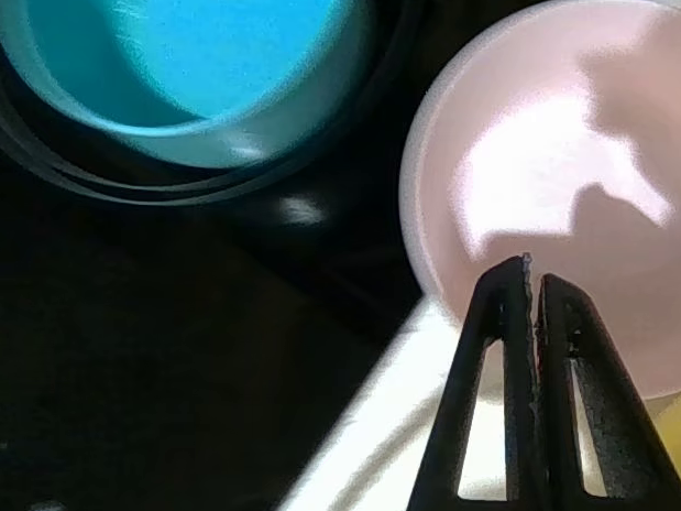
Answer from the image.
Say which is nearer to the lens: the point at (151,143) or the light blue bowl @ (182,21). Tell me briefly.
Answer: The point at (151,143).
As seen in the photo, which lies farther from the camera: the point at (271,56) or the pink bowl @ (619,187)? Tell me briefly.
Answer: The point at (271,56) is deeper.
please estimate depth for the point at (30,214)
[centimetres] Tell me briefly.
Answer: About 28.9 cm from the camera.
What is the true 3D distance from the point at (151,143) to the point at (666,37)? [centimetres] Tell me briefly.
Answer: About 15.8 cm, straight-line.
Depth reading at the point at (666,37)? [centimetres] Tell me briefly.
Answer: It's about 20.5 cm away.
